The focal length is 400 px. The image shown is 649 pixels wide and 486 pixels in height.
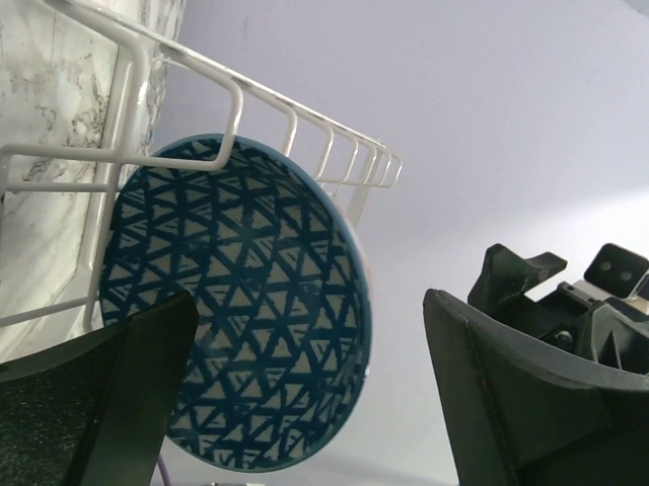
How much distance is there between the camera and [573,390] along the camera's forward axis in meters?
0.060

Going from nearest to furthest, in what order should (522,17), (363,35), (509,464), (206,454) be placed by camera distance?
1. (509,464)
2. (206,454)
3. (363,35)
4. (522,17)

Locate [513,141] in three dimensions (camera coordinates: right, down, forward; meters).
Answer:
(0.312, -0.181, 0.665)

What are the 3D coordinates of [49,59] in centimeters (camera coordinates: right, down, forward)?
(-10.9, -7.4, 15.4)

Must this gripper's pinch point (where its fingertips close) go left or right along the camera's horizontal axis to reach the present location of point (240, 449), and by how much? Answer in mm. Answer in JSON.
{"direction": "left", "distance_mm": 25}

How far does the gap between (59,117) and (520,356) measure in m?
0.206

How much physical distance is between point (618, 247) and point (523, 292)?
0.099m

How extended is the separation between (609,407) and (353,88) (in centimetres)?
59.0

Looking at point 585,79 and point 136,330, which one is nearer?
point 136,330

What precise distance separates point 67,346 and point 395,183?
59.3 centimetres

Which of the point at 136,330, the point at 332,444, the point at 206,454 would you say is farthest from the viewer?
the point at 332,444

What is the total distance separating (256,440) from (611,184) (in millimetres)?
835

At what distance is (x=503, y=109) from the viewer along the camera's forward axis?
64.5 centimetres

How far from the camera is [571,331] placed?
0.318 metres

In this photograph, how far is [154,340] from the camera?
0.371 feet

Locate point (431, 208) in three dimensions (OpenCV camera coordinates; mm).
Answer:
(174, -68, 670)

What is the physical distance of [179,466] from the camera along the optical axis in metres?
0.715

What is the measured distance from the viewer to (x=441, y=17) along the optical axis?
580 mm

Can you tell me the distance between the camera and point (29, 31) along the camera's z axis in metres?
0.135

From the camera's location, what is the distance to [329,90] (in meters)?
0.578

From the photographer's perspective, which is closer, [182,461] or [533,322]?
[533,322]

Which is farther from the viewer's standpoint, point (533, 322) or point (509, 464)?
point (533, 322)

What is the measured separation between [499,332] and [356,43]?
1.843 ft

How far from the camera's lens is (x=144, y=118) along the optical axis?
390mm

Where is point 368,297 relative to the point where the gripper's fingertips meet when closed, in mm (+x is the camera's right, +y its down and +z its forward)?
(20, -3, -23)

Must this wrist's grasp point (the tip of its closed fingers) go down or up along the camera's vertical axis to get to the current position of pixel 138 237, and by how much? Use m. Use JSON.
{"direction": "up", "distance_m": 0.023}

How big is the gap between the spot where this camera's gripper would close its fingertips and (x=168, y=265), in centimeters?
6.3
